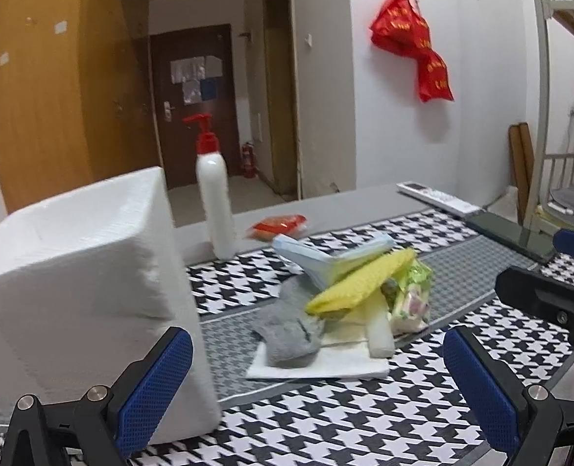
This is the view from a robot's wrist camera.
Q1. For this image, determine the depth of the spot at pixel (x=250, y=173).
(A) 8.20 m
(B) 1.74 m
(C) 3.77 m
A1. C

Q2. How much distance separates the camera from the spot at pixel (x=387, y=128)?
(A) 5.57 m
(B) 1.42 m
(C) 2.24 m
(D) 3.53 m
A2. B

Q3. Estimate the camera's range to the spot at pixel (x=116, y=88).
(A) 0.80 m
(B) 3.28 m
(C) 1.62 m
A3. C

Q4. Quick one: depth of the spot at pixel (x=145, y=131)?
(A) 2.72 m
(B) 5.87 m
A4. A

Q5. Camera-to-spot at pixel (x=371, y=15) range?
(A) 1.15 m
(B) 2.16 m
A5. A

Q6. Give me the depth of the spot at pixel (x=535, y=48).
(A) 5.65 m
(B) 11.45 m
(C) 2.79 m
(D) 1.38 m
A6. D

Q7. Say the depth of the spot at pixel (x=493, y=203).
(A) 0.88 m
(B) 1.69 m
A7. B

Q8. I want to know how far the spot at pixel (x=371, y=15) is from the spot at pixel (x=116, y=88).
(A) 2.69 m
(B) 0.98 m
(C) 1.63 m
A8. C

